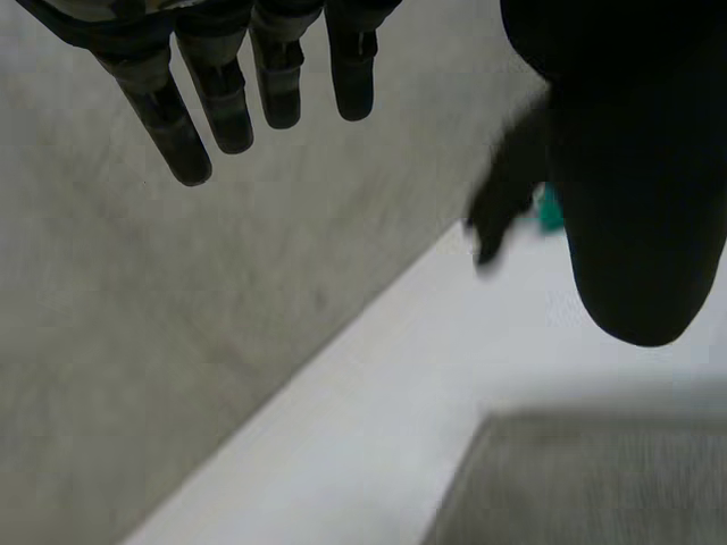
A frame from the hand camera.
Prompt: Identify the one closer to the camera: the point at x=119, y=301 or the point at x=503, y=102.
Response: the point at x=119, y=301

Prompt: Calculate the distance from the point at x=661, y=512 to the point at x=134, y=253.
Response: 619 millimetres

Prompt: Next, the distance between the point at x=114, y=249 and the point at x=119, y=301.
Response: 70 millimetres

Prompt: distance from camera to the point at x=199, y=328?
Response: 643 millimetres

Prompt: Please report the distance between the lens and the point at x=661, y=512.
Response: 244 millimetres

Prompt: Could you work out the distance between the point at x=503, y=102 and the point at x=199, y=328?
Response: 896 millimetres

